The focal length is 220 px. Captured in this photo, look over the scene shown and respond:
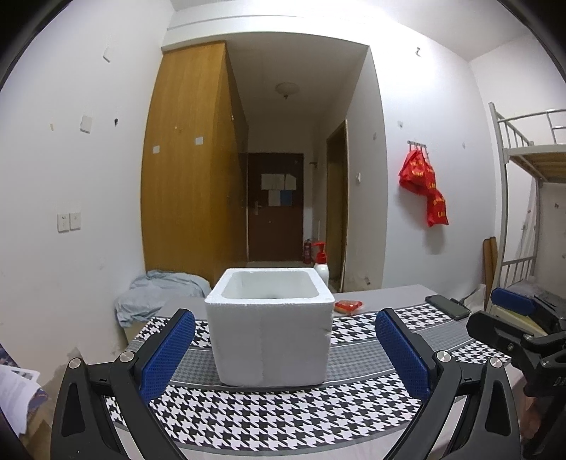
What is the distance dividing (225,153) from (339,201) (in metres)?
1.703

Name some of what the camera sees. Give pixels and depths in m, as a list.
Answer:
- houndstooth cloth (268, 417): 0.243 m
- white foam box (270, 325): 0.282 m

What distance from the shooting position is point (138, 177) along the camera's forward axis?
1.328m

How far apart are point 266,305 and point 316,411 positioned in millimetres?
183

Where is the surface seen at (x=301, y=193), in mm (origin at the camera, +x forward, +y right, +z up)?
(3992, 319, 996)

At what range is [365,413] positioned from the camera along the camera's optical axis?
0.773 ft

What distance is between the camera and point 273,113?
3.132 metres

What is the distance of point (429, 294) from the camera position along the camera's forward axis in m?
0.648

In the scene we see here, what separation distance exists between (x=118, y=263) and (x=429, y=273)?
237.5 centimetres

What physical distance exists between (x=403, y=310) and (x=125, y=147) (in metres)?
1.763

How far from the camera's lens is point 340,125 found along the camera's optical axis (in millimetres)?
2206

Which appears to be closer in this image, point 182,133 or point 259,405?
point 259,405

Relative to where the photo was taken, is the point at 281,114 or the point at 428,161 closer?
the point at 428,161

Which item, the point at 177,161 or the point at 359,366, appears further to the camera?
the point at 177,161

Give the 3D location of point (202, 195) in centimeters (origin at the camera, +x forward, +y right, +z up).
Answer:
(143.4, -58.1, 35.8)

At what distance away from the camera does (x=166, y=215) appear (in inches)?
56.46

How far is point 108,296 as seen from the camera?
99.0 centimetres

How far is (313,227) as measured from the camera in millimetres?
3895
